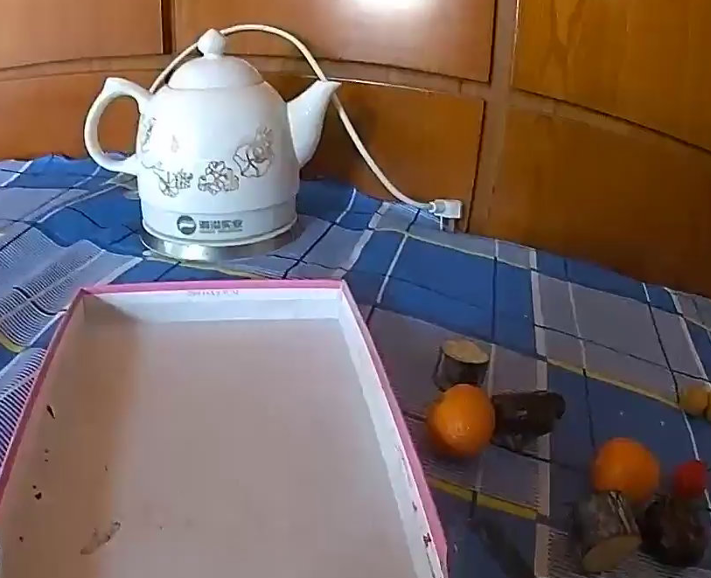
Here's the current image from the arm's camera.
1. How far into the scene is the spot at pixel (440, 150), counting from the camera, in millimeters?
590 millimeters
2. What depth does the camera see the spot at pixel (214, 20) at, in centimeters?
56.8 centimeters
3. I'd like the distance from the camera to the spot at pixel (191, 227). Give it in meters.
0.447 meters
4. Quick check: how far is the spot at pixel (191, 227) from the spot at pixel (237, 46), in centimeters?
26.9 centimeters
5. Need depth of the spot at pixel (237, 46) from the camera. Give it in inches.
22.8 inches
